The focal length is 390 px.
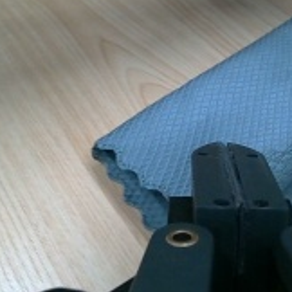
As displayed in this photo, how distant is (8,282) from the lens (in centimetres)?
13.9

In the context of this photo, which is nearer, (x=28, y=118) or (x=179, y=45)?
(x=28, y=118)

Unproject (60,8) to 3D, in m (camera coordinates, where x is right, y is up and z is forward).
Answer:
(-0.052, 0.085, 0.255)

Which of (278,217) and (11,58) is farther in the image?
(11,58)

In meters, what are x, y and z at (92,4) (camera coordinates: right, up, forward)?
(-0.032, 0.088, 0.255)

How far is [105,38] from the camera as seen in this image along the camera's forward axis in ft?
0.75

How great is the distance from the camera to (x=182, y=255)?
0.225 ft

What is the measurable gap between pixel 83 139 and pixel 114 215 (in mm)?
43

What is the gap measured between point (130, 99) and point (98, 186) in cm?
5.1

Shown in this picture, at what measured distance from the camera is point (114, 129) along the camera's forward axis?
6.71 inches

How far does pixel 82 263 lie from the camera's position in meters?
0.14

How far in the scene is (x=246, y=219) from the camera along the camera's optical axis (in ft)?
0.25

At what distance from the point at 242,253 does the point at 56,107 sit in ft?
0.45

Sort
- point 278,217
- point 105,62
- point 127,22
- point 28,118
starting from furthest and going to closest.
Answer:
point 127,22, point 105,62, point 28,118, point 278,217

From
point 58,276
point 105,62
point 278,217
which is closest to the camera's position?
point 278,217

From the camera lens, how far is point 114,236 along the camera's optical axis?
0.14m

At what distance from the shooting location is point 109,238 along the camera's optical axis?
0.14 m

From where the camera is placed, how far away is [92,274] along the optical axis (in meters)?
0.14

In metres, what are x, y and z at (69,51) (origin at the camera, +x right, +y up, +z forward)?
(-0.041, 0.052, 0.223)

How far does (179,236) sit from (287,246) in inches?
0.81

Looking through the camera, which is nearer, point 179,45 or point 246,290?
point 246,290

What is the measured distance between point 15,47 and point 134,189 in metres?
0.13

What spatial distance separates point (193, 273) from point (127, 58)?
0.544ft
